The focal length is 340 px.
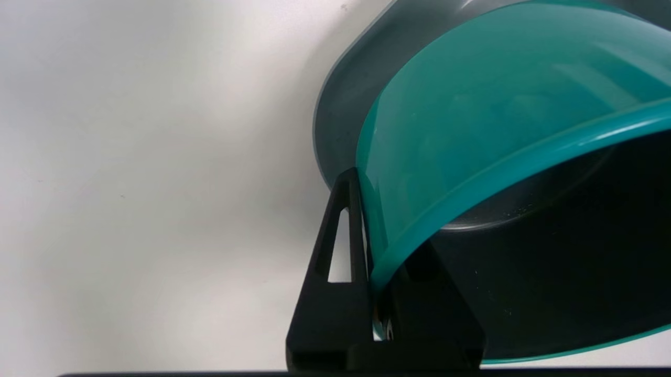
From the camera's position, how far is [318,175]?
0.175 metres

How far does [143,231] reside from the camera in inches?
7.77

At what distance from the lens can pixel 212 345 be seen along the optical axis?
0.724ft

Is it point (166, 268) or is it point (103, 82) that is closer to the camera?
point (103, 82)

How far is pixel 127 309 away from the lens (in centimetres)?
21.8

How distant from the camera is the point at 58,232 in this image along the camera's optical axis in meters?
0.204

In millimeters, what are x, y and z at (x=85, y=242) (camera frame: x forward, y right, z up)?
(204, -152, -32)

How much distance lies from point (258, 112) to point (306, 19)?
4.9 centimetres

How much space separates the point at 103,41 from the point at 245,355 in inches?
7.81

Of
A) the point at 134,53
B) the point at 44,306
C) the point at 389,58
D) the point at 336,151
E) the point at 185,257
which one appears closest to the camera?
the point at 389,58

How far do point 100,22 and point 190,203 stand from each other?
0.099 meters

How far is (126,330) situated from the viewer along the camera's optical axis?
224 mm

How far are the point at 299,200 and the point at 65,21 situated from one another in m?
0.144

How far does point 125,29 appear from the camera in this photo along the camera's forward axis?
0.162m

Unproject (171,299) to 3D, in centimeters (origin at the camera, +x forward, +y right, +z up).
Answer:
(21.2, -10.3, -6.9)

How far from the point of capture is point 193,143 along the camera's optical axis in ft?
0.580

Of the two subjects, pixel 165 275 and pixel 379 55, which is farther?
pixel 165 275

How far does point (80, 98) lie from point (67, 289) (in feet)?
0.418

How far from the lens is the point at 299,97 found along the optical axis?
16.3 centimetres

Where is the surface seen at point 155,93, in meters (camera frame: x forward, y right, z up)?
(0.171, -0.091, 0.049)

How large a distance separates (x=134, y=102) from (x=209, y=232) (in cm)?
7.9

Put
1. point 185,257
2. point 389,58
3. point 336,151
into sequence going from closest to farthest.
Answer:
point 389,58 < point 336,151 < point 185,257

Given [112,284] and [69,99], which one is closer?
[69,99]
